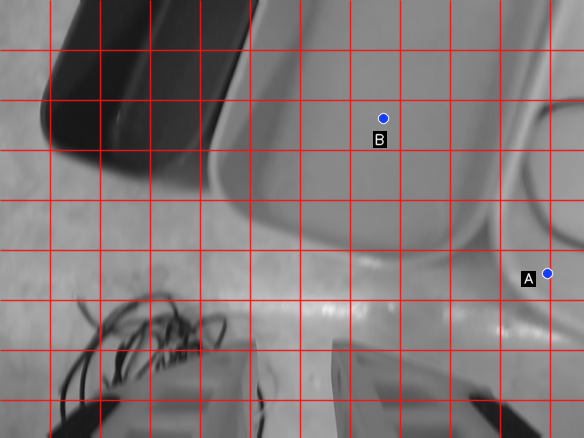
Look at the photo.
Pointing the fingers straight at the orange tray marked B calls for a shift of 0.07m to the right and 0.03m up.
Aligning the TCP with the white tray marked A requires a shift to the right.
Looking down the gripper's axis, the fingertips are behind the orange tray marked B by 0.20m.
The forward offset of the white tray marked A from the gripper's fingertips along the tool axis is 0.11m.
